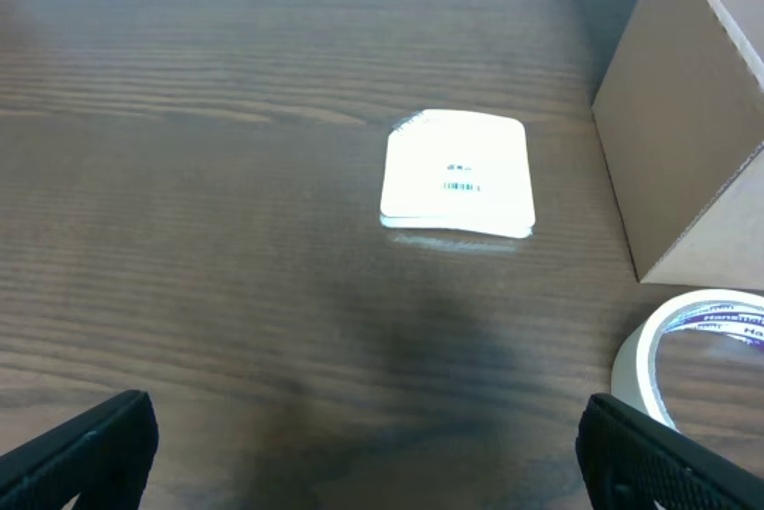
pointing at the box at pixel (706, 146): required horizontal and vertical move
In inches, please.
5.3 inches to the right, 1.3 inches up.
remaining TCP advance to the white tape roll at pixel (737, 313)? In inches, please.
3.6 inches.
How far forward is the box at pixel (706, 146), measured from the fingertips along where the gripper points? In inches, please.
4.2 inches.
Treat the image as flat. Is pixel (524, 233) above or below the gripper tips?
Above.
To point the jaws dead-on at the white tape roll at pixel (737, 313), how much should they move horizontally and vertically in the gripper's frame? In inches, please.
6.3 inches to the right, 1.3 inches down.
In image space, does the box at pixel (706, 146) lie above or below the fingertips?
Above.
